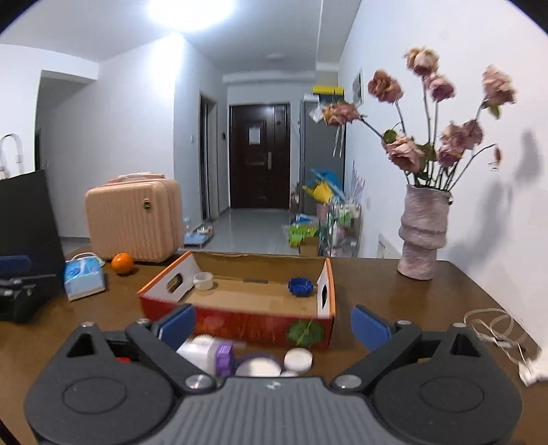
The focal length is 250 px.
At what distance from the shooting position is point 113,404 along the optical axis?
40 millimetres

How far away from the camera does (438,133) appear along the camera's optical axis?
720 mm

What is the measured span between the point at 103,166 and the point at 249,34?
2.484 m

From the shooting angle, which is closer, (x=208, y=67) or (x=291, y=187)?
(x=208, y=67)

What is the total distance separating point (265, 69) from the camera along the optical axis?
3612 millimetres

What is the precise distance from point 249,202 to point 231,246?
2.033 m

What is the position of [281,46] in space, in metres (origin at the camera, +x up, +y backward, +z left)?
(2.738, -2.676, -0.078)

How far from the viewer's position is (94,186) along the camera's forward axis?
2.715m

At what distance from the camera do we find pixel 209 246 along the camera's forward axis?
9.687 ft

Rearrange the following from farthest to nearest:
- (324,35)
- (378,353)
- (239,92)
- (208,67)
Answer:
(239,92) → (208,67) → (324,35) → (378,353)

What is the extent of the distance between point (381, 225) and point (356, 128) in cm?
121.6

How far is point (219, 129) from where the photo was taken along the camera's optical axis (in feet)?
12.941

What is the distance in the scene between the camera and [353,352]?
0.356m

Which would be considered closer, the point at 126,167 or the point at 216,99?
the point at 126,167

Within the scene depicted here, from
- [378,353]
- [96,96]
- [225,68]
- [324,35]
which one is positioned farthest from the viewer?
[225,68]

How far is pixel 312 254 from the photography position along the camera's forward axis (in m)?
2.206

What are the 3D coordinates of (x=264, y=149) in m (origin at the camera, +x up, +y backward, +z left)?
(1.808, -4.453, 0.197)

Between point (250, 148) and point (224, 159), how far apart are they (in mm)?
516

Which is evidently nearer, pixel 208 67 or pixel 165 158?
pixel 165 158

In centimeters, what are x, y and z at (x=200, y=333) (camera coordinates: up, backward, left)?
(-13.8, -38.3, 12.0)

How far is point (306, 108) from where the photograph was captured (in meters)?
2.663

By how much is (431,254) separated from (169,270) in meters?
0.602

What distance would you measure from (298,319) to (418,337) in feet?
0.922
